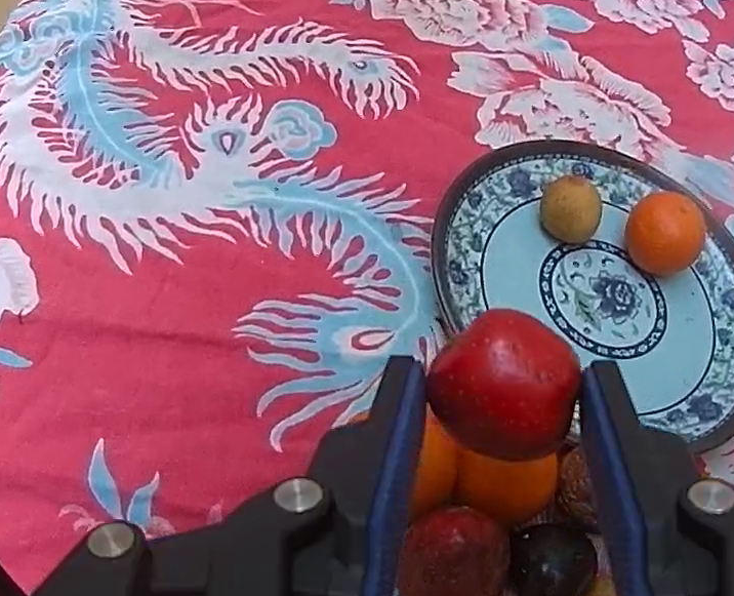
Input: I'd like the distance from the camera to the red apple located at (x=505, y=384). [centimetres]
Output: 11.3 cm
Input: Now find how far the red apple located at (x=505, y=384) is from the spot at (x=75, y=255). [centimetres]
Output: 16.7 cm
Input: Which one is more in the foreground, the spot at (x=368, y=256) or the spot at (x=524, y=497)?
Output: the spot at (x=524, y=497)
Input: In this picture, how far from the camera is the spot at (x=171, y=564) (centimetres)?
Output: 7.9 cm
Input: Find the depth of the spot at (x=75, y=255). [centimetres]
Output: 21.1 cm
